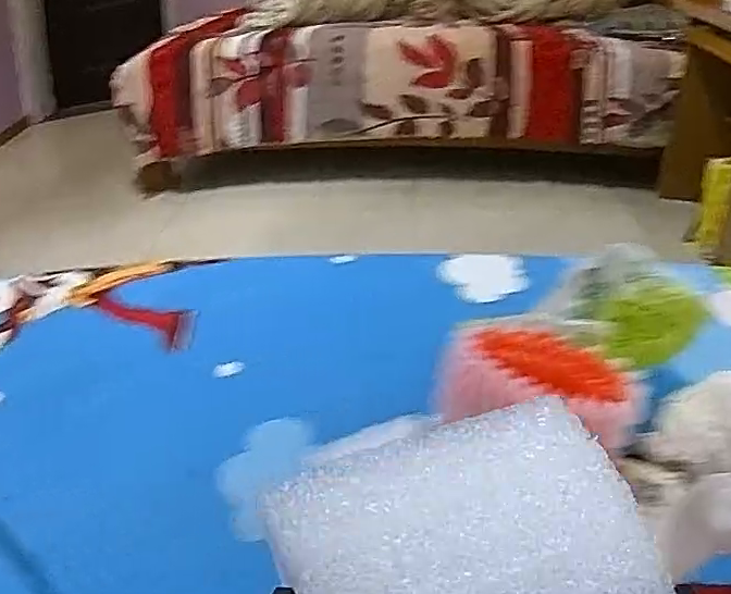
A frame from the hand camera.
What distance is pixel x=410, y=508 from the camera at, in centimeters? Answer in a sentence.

The range from the camera to pixel x=410, y=508 is 11.1 cm.

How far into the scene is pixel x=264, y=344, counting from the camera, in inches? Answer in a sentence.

Pixel x=264, y=344 is at a depth of 16.8 in.

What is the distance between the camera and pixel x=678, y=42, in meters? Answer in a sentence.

Pixel x=678, y=42 appears at a camera distance of 2.087 m.

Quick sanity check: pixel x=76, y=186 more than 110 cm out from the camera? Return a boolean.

true

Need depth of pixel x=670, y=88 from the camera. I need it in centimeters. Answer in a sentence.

From the lens, pixel x=670, y=88 is about 202.0 cm away.

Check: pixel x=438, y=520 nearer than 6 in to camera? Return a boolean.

true

